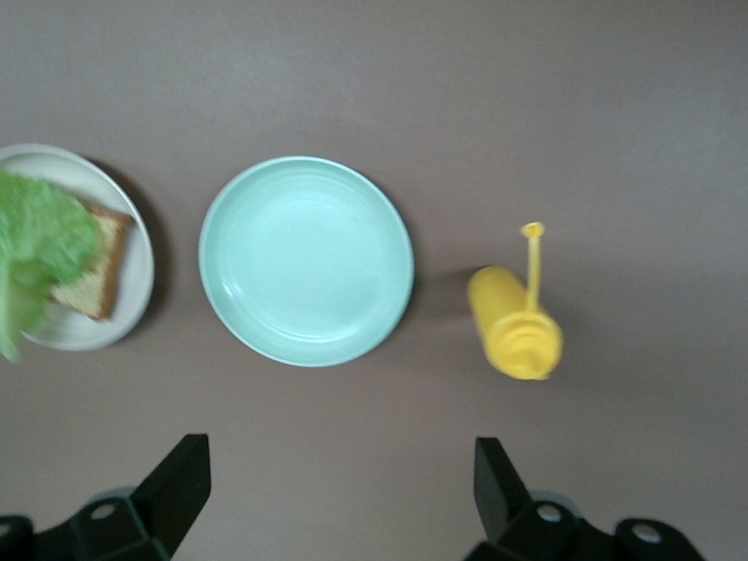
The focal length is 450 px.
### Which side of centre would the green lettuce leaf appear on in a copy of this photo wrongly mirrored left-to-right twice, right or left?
left

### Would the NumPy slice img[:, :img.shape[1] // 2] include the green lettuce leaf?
yes

